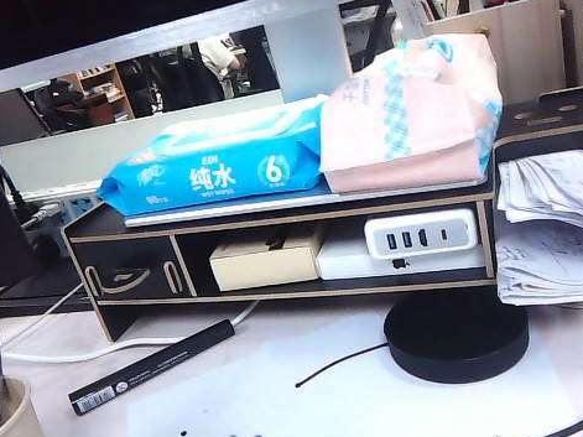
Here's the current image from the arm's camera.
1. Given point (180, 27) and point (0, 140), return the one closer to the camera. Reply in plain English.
Point (180, 27) is closer.
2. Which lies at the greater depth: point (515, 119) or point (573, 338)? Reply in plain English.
It's point (515, 119).
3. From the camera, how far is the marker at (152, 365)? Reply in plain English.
About 462 mm from the camera.
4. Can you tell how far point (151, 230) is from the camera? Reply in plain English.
Around 465 mm.
